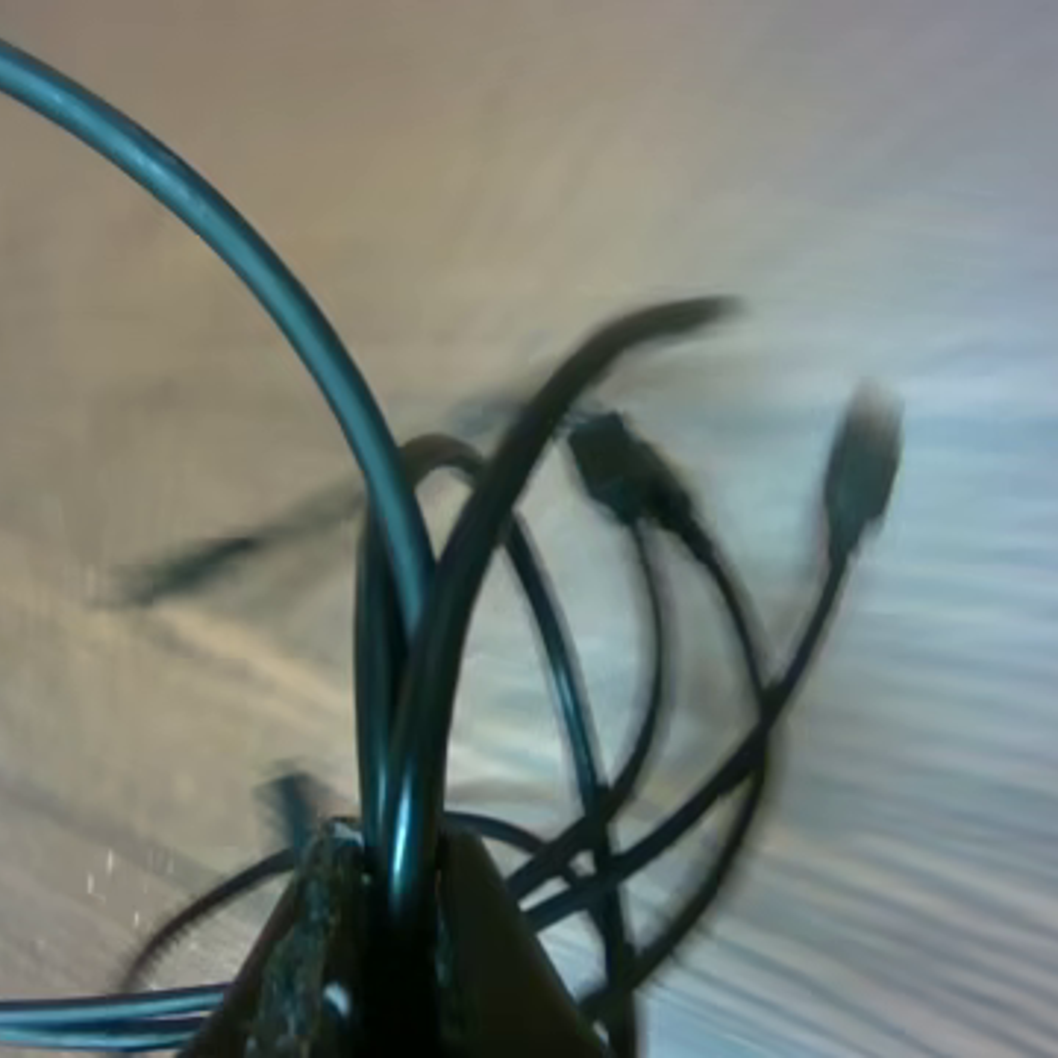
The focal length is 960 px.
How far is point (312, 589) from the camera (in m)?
0.283
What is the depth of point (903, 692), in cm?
22.3
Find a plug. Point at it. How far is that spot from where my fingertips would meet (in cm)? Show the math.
Where the fingertips would meet: pixel (424, 875), depth ≈ 9.5 cm
Plug: pixel (862, 459), depth ≈ 23.1 cm
Forward = object depth - fingertip depth = 23.1 - 9.5 = 13.6 cm
Right of the fingertips ≈ 10.6 cm
Down from the fingertips ≈ -5.1 cm
Distance = √(forward² + right² + down²) = √(13.6² + 10.6² + (-5.1)²) = 18.0 cm
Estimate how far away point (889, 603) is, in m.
0.226
